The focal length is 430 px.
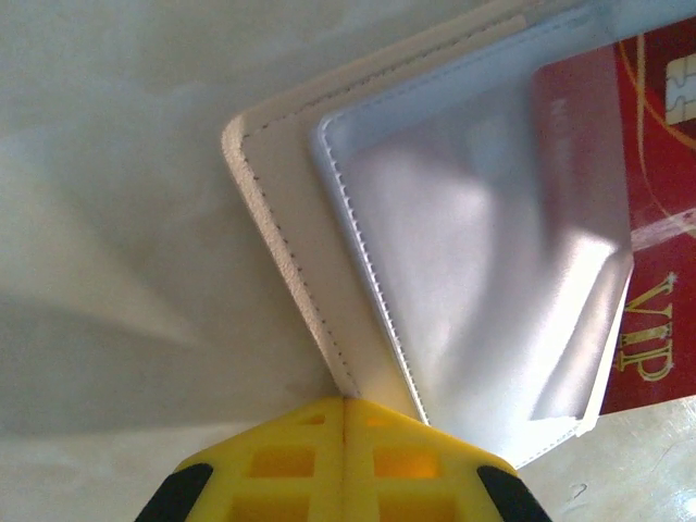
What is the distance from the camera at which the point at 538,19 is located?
0.078 m

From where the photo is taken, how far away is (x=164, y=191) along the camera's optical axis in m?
0.073

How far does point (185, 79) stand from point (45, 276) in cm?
4.1

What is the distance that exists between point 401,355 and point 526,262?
0.031 metres

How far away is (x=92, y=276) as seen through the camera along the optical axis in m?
0.074

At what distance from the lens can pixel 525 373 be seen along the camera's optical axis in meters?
0.097

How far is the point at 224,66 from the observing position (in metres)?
0.069

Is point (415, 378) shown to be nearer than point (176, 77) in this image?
No

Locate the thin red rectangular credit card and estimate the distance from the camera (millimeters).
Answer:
[663,163], 78 millimeters

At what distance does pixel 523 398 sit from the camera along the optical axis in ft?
0.329

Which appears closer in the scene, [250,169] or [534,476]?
[250,169]

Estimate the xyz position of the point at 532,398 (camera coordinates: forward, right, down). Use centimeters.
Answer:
(10.1, 4.5, 3.2)

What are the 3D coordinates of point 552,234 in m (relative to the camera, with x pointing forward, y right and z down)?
(0.084, 0.042, -0.006)

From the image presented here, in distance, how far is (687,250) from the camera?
86 mm

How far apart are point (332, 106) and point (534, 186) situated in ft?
0.133

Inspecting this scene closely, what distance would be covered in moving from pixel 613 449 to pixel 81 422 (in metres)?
0.145

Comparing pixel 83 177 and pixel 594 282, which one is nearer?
pixel 83 177

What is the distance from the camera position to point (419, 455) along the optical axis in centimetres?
7.1
